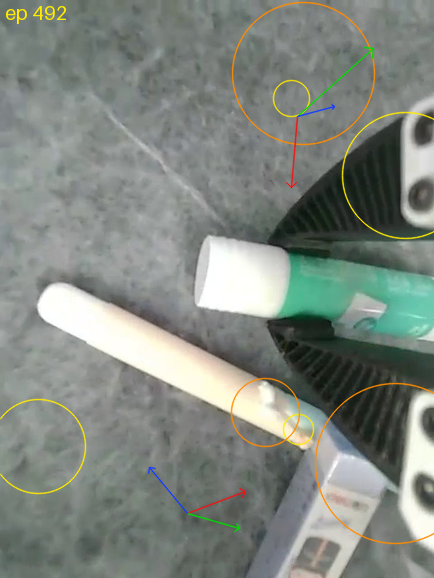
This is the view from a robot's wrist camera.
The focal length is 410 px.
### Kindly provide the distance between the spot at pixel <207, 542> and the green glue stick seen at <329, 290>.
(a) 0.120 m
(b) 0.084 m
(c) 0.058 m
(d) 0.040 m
b

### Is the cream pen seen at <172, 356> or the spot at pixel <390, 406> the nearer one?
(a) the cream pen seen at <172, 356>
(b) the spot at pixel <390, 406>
b

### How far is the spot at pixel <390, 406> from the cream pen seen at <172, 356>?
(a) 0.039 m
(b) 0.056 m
b

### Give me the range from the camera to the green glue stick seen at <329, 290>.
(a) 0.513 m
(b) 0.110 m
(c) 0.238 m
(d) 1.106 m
b

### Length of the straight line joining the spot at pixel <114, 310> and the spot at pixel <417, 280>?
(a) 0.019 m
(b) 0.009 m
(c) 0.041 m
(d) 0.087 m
d

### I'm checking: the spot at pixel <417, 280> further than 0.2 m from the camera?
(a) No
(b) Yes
a

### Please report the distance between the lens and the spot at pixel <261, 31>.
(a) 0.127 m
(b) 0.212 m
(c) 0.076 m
a

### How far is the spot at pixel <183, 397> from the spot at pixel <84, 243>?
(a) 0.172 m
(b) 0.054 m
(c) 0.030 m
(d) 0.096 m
b

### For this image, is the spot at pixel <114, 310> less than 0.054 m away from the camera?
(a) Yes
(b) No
b

